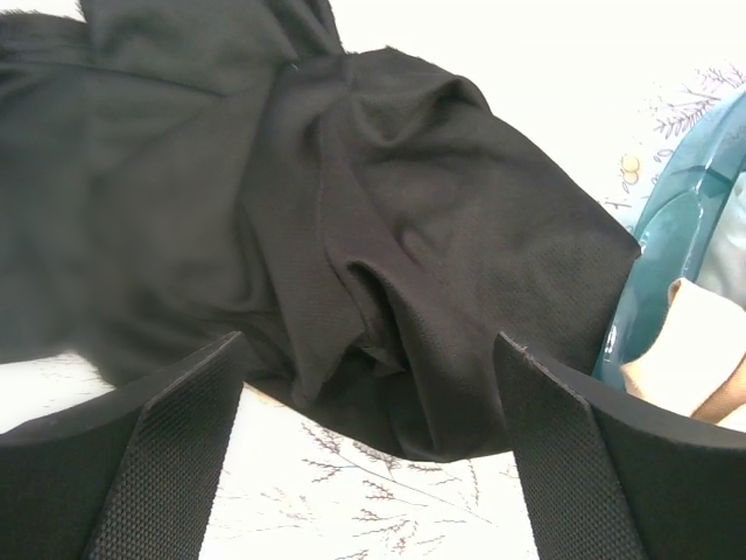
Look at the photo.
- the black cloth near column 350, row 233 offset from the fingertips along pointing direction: 0.062 m.
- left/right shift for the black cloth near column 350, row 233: 0.009 m to the left.
